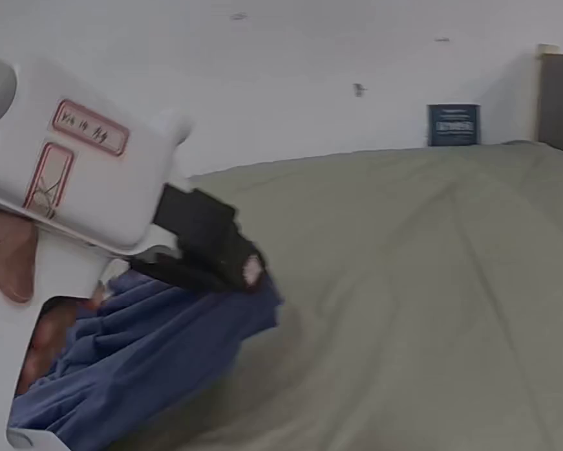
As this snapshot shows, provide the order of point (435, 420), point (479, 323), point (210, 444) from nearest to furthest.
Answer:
point (435, 420), point (210, 444), point (479, 323)

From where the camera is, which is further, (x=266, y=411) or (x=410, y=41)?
(x=410, y=41)

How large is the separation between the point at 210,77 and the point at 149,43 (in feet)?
0.81

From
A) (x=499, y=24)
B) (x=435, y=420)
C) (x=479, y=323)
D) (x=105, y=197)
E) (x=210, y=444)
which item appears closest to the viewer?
(x=105, y=197)

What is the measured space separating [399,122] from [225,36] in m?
0.61

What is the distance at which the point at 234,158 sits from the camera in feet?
3.99

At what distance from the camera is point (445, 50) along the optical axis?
1024mm

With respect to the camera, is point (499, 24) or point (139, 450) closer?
point (139, 450)

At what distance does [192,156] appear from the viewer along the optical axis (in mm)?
1223

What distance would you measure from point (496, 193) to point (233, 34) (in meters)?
0.90

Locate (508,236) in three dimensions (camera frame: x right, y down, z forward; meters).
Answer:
(0.321, 0.004, 0.457)

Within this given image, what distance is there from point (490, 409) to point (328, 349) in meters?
0.16

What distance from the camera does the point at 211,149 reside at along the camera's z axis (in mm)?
1210

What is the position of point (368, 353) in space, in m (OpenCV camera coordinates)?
(0.079, 0.117, 0.316)

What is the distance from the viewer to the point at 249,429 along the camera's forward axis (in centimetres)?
26.7

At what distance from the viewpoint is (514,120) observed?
1.07 m

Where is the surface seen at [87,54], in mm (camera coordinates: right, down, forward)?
(-681, -610, 1108)

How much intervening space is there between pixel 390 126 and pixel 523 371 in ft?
3.27

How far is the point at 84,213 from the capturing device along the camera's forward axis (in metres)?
0.16

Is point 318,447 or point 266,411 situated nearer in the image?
point 318,447

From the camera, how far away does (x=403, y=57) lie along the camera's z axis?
1051 mm

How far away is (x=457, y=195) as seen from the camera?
61.3cm

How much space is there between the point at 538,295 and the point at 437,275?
124 millimetres
